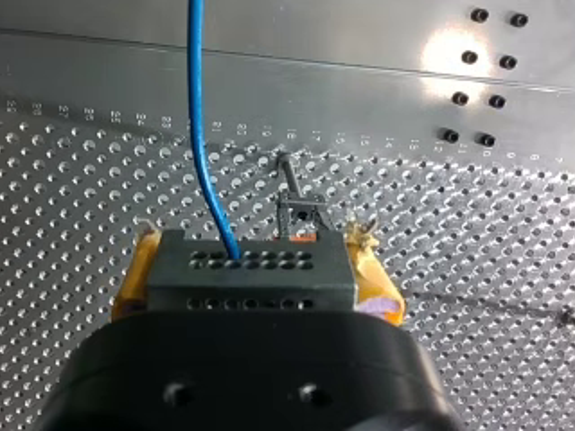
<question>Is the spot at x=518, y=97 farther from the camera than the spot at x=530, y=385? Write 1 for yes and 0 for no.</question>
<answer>0</answer>
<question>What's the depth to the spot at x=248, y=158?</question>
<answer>about 43.8 centimetres</answer>
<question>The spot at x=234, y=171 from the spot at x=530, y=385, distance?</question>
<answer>about 36.3 centimetres</answer>
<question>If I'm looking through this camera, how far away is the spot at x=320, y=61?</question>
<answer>about 41.4 centimetres</answer>
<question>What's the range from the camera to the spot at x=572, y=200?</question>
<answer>about 47.4 centimetres</answer>
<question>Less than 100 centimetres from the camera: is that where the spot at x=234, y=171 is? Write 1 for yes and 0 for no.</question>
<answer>1</answer>
